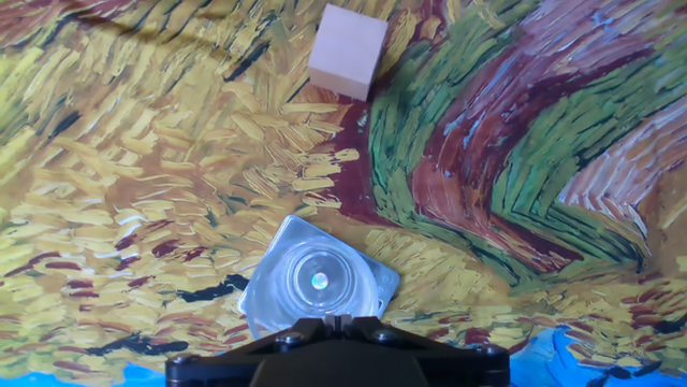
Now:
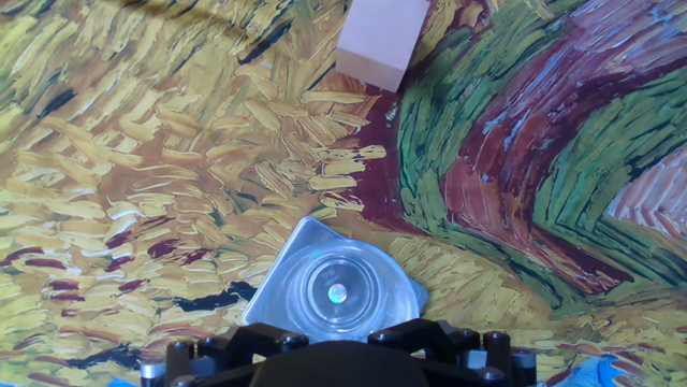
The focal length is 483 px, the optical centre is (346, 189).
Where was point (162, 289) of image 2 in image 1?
[166, 284]
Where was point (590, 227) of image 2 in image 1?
[543, 213]
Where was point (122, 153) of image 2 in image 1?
[125, 166]
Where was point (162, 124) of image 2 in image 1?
[159, 138]
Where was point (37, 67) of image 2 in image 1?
[45, 93]
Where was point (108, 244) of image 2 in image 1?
[117, 246]
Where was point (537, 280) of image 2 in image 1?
[496, 262]
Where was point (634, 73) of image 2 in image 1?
[579, 73]
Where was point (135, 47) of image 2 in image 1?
[131, 71]
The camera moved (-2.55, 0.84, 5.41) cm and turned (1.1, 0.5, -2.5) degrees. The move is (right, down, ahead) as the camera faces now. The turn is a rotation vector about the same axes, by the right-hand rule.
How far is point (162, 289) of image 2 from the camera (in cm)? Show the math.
Match in image 1: (166, 284)
Lens distortion: small
Without the rotation = (166, 284) rotated by (-1.1, -0.5, 2.5) degrees = (156, 286)
Parallax in x = 156 - 162 = -6 px, too small to triangulate
Depth ≈ 41.7 cm
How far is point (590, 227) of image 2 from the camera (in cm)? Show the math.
Match in image 1: (543, 213)
Lens distortion: small
Without the rotation = (543, 213) rotated by (-1.1, -0.5, 2.5) degrees = (537, 231)
Parallax in x = 537 - 590 = -53 px
Pixels from centre = 537 - 346 = 191 px
Depth = (focal length × move right - pixels from centre × move ahead) / parallax = (483 × (-2.55) - 191 × 5.41) / (-53) = (-1231.65 - 1033.31) / (-53) = -2264.96 / (-53) = 42.7 cm
